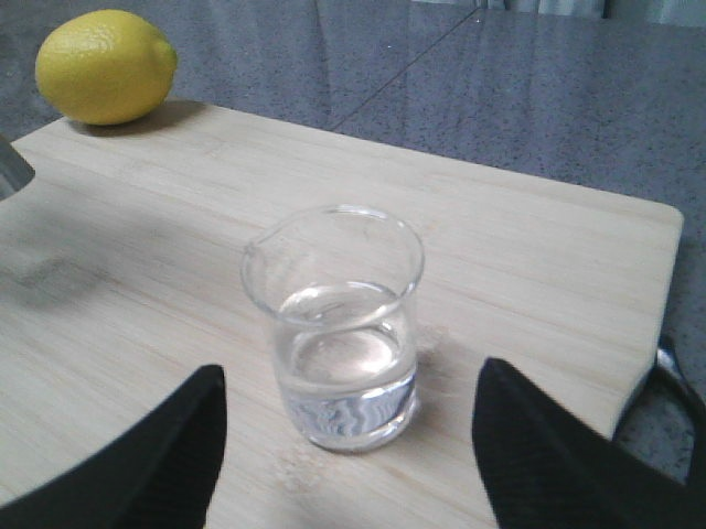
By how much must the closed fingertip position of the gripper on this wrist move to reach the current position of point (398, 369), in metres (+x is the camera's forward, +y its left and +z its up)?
(0.044, -0.012, -0.003)

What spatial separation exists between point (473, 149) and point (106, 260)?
220 millimetres

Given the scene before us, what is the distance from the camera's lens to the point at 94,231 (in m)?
0.262

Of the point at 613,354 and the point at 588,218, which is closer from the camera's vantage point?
the point at 613,354

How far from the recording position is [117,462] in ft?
0.251

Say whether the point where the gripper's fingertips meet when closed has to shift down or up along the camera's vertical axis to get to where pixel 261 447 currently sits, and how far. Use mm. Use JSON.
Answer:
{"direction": "down", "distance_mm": 28}

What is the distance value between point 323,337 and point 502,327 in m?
0.077

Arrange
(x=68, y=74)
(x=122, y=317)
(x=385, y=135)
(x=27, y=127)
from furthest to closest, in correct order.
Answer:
(x=27, y=127)
(x=385, y=135)
(x=68, y=74)
(x=122, y=317)

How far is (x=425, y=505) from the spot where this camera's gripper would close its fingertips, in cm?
5.2

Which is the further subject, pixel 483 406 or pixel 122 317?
pixel 122 317

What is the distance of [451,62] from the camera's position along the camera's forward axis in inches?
18.03

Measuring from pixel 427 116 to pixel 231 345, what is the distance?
9.56 inches

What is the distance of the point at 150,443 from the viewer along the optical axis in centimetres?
8.1

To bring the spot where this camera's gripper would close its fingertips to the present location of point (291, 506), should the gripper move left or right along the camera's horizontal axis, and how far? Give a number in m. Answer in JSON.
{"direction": "left", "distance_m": 0.019}

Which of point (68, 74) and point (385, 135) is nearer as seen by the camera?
point (68, 74)

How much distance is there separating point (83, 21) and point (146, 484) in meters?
0.328

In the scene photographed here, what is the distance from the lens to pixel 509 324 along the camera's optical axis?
0.655 ft

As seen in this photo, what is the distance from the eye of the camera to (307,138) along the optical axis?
32.6 centimetres

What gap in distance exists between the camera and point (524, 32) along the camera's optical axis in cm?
50.4

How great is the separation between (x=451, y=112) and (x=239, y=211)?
18.6 centimetres

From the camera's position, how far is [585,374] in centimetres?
18.0

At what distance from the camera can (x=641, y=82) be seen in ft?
1.318

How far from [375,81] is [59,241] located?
27.2 centimetres

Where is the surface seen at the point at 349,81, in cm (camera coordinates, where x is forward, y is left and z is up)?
(43.9, 0.6, 13.9)

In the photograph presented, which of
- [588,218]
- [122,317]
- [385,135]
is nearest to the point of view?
[122,317]

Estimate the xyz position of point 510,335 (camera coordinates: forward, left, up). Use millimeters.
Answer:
(195, -55, -30)

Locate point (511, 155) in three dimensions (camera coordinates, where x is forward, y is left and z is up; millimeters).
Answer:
(331, -94, 59)
